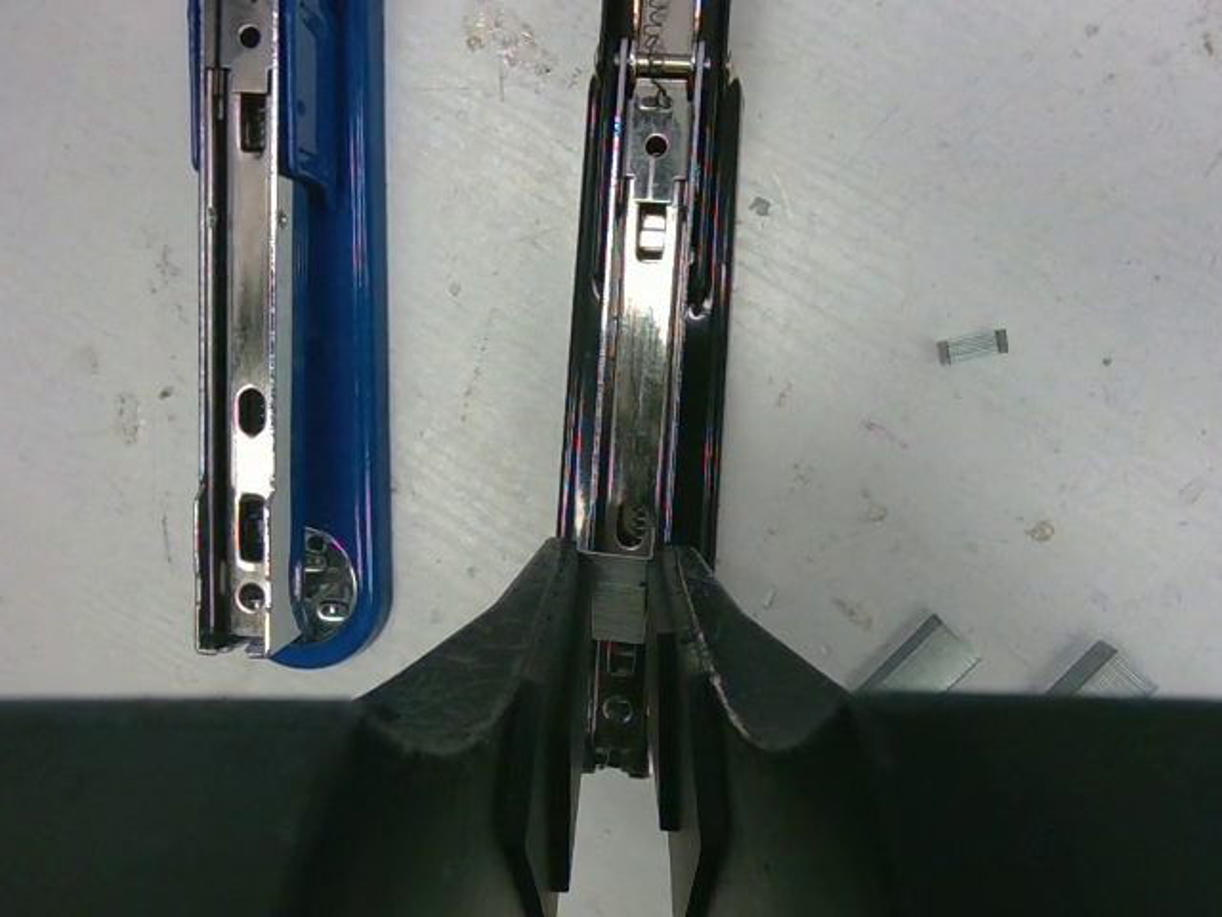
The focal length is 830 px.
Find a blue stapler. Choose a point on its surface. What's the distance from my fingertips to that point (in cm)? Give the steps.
Where the fingertips would meet: at (618, 559), depth ≈ 14.9 cm
Blue stapler: at (285, 52), depth ≈ 15.4 cm
Forward = object depth - fingertip depth = 15.4 - 14.9 = 0.5 cm
Right of the fingertips ≈ -6.3 cm
Down from the fingertips ≈ -9.4 cm
Total distance = √(forward² + right² + down²) = √(0.5² + (-6.3)² + (-9.4)²) = 11.3 cm
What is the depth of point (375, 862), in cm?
4.1
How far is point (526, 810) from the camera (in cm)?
6.8
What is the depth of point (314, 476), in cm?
18.0
